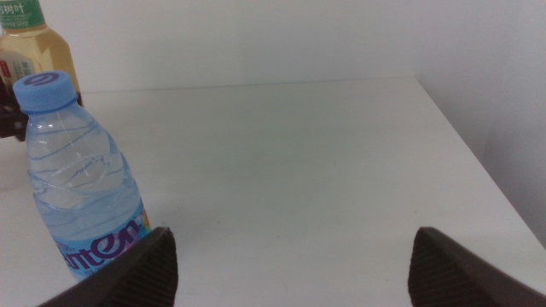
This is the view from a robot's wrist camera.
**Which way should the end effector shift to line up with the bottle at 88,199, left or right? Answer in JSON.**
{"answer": "left"}

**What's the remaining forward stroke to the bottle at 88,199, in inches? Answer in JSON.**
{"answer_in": 4.8}

